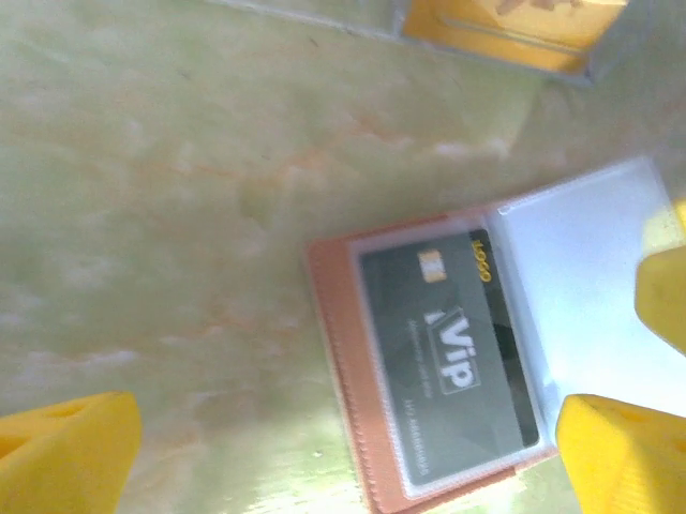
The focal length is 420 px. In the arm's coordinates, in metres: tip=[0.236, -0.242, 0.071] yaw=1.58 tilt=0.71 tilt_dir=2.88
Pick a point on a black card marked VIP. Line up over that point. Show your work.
Black card marked VIP: pixel (450, 359)
Going straight down, the gripper lands at: (311, 365)
Gap right in the image ≈ 0.051 m
Gap up in the image ≈ 0.003 m
Image right, in the arm's axes = (cos(yaw), sin(yaw)) = (cos(1.58), sin(1.58)) = (-0.009, 1.000)
Image up, in the arm's axes = (-sin(yaw), cos(yaw)) = (-1.000, -0.009)
Move = gap right × image right + gap up × image up = 0.051 × (-0.009, 1.000) + 0.003 × (-1.000, -0.009) = (-0.003, 0.051) m
New position = tip + move = (0.236, -0.242) + (-0.003, 0.051) = (0.233, -0.191) m
Distance to move = √((-0.003)² + 0.051²) = 0.051 m
Lined up before moving (within 0.02 m)? 0.051 ≥ 0.02, so no
